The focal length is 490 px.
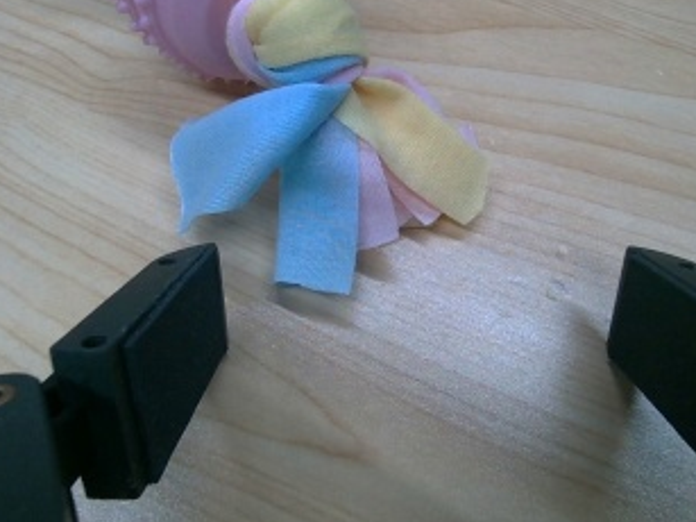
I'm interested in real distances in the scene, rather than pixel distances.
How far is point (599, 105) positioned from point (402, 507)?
0.362ft

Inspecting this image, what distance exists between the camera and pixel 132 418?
0.06 metres

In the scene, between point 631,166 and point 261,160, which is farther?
point 631,166

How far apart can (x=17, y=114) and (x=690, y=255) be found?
17.2 cm

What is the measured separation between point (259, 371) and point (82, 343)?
45 millimetres

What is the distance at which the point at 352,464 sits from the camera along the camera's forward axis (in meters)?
0.09

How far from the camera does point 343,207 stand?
0.329ft

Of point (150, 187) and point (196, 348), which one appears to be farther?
point (150, 187)

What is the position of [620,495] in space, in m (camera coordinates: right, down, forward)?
(0.049, 0.042, 0.086)

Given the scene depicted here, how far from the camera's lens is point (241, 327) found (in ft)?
0.34

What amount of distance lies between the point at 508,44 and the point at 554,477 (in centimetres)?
11.5

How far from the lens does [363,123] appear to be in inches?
3.90

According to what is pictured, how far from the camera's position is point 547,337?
100 millimetres

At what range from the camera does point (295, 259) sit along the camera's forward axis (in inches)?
3.99

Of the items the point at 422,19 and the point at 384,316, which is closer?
the point at 384,316

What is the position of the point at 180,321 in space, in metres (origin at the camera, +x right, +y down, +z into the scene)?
(-0.024, 0.009, 0.073)

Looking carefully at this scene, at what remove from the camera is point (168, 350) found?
2.74 inches
